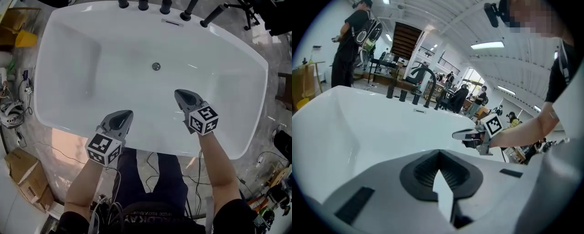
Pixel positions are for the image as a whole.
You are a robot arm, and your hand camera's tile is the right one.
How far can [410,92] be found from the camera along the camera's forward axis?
251.2cm

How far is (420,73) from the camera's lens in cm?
280.3

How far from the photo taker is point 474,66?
9.770 ft

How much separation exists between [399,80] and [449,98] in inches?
88.08

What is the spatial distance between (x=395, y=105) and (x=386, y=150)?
40.6 cm

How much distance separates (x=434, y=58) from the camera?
2349 mm

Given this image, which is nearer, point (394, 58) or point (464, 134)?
point (464, 134)

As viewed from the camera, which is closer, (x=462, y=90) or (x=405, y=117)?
(x=405, y=117)

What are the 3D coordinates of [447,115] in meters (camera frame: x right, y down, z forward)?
(0.088, -0.013, 0.688)

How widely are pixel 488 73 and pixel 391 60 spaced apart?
517.5 cm

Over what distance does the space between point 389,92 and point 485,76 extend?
16.710 ft

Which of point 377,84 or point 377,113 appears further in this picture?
point 377,84

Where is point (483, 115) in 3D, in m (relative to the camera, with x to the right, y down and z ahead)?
(1.241, -0.024, 1.738)

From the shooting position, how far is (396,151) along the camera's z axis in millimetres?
531

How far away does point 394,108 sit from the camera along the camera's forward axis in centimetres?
44.4

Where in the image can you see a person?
(351, 45)

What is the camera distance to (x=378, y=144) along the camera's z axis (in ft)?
1.515

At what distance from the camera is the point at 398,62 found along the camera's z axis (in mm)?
2392
